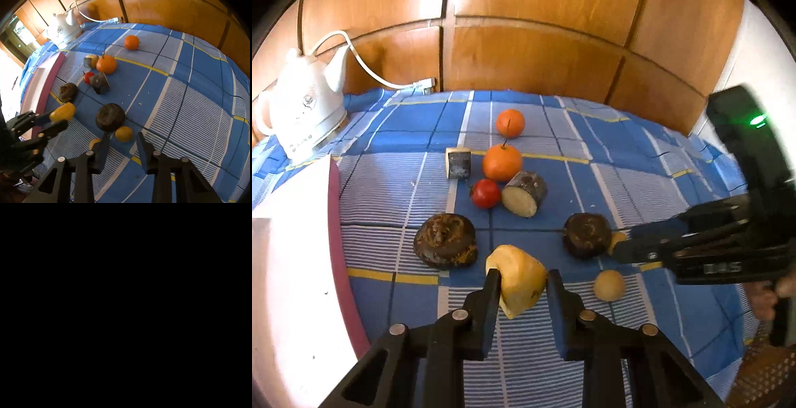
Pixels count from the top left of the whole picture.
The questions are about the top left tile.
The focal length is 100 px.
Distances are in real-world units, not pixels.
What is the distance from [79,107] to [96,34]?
11.19 inches

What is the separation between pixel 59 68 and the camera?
23.9cm

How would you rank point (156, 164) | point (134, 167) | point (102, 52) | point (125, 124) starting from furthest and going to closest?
1. point (102, 52)
2. point (125, 124)
3. point (134, 167)
4. point (156, 164)

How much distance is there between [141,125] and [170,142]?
0.168 ft

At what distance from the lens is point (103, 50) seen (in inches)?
8.56

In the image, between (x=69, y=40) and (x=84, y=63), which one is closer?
(x=84, y=63)

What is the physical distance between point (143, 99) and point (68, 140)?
15.6 cm

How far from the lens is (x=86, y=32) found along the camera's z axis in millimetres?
305

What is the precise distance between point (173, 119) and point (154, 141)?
0.144 ft

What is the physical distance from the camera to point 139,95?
157 millimetres

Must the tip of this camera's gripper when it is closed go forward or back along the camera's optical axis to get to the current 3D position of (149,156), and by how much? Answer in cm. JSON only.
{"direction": "back", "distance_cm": 5.5}

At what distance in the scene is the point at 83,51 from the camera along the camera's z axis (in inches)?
9.33

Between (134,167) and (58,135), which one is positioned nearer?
(134,167)

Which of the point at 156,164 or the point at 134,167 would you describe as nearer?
the point at 156,164

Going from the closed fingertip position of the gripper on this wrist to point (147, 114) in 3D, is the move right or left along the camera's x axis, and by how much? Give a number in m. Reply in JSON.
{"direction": "right", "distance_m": 0.037}

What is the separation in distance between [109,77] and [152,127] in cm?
12.4

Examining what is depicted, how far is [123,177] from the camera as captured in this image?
116mm

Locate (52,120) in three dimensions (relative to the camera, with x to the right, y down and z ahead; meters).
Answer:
(-0.114, 0.019, 0.125)

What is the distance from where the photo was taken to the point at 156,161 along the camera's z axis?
69 mm

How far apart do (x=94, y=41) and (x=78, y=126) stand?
26.4 centimetres

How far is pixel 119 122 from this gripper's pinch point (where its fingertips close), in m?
0.019

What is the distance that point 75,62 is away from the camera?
0.227m

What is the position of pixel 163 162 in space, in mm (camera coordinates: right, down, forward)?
(33, 43, 64)

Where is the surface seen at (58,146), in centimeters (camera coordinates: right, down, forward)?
(-13.0, 7.6, 15.2)

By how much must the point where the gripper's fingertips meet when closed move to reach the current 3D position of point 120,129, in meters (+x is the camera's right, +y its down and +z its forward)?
(-0.004, -0.010, -0.003)

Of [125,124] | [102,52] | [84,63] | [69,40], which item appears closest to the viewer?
[125,124]

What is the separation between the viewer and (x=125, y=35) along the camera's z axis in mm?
225
